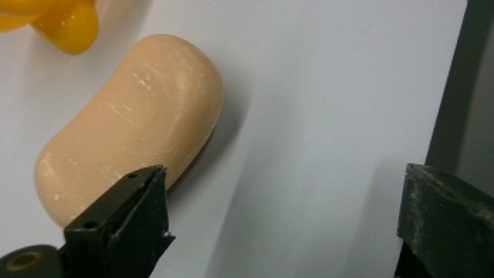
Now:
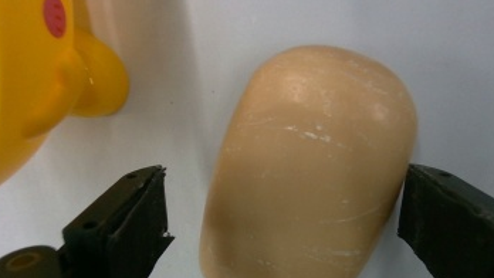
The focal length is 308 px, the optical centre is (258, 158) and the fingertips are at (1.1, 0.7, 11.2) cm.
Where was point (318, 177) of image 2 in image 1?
[136, 114]
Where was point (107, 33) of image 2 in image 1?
[102, 6]
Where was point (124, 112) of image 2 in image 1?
[82, 56]
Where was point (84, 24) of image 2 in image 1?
out of view
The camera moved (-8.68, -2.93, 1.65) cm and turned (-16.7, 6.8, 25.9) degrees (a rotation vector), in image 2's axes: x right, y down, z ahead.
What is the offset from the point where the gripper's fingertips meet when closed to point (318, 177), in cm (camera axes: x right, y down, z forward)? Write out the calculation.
Same point in image 1: (136, 114)
Lens distortion: small
Without the rotation = (136, 114) rotated by (16.7, -6.8, -25.9) degrees = (54, 90)
Parallax in x = 54 - 318 = -264 px
Pixels from centre = 54 - 258 = -204 px
Depth = (focal length × move right - pixels from centre × move ahead) / parallax = (308 × (-8.68) - (-204) × 1.65) / (-264) = (-2673.44 - (-336.6)) / (-264) = -2336.84 / (-264) = 8.9 cm
Right of the camera = (x - centre x) × depth / focal length = (318 - 258) × 8.9 / 308 = 1.7 cm
Down from the camera = (y - centre y) × depth / focal length = (177 - 158) × 8.9 / 308 = 0.5 cm
Offset = (right, down, depth) - fingertips = (1.7, 0.5, 8.9) - (1.1, 0.7, 11.2) = (0.6, -0.2, -2.3) cm
Would closing now pinch that exact spot? yes
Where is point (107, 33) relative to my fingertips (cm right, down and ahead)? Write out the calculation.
Same point in image 1: (102, 6)
Lens distortion: small
Without the rotation = (102, 6) rotated by (16.7, -6.8, -25.9) degrees = (-72, -20)
Parallax in x = -72 - 107 = -179 px
Pixels from centre = -72 - 258 = -330 px
Depth = (focal length × move right - pixels from centre × move ahead) / parallax = (308 × (-8.68) - (-330) × 1.65) / (-179) = (-2673.44 - (-544.5)) / (-179) = -2128.94 / (-179) = 11.9 cm
Right of the camera = (x - centre x) × depth / focal length = (107 - 258) × 11.9 / 308 = -5.8 cm
Down from the camera = (y - centre y) × depth / focal length = (33 - 158) × 11.9 / 308 = -4.8 cm
Offset = (right, down, depth) - fingertips = (-5.8, -4.8, 11.9) - (1.1, 0.7, 11.2) = (-6.9, -5.5, 0.7) cm
Would closing now pinch that exact spot? no
